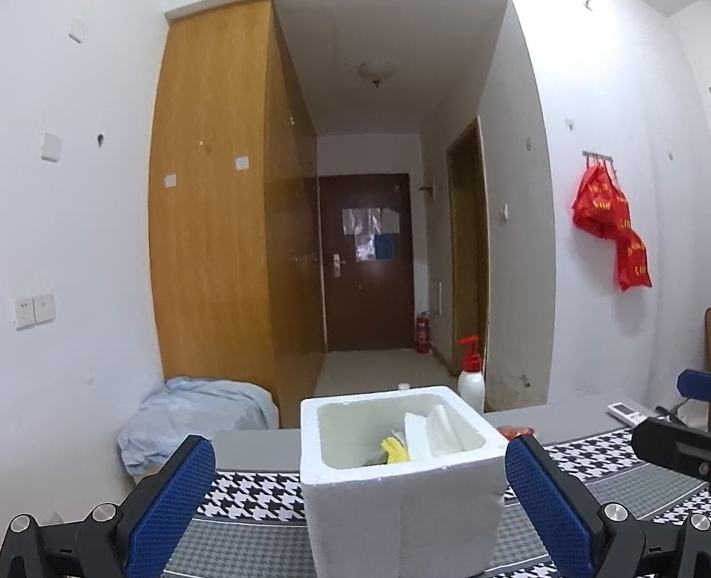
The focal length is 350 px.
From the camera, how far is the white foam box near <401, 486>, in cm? 23.1 cm
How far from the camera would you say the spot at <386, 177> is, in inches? 155.6 in
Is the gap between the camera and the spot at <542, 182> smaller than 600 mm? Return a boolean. false
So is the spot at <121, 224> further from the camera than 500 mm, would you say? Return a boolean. true
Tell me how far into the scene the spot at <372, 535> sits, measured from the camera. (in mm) 230 mm
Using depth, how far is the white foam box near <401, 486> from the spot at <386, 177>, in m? 4.008 m
